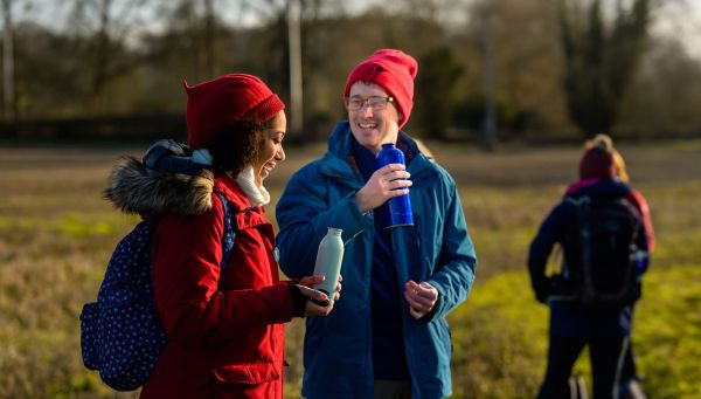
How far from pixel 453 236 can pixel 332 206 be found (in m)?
0.48

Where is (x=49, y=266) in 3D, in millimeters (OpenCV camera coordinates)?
(-3233, 716, 10492)

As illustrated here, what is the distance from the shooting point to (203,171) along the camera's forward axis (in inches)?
99.7

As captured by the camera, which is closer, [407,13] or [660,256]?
[660,256]

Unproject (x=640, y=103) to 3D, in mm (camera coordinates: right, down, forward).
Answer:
(16179, -5339, 54406)

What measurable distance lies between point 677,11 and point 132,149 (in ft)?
106

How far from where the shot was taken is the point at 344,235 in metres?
2.92

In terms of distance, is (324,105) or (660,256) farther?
(324,105)

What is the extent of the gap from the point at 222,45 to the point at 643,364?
136 ft

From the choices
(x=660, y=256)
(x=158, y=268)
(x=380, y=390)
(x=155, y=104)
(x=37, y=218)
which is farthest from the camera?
(x=155, y=104)

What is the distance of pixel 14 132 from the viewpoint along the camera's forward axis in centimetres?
4622

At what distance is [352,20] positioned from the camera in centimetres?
4962

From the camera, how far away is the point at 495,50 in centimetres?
6131

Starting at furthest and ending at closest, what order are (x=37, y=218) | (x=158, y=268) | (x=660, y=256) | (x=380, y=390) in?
(x=37, y=218), (x=660, y=256), (x=380, y=390), (x=158, y=268)

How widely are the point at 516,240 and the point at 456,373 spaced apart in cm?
794

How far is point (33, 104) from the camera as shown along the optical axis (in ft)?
164

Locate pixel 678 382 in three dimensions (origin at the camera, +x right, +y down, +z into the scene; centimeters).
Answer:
(221, 123, 659)

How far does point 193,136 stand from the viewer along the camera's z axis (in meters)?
2.64

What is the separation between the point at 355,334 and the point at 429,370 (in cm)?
27

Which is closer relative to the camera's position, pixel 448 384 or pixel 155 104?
pixel 448 384

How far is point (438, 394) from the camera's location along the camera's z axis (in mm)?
3205

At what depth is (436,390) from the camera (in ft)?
10.5

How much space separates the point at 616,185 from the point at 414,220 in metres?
1.95
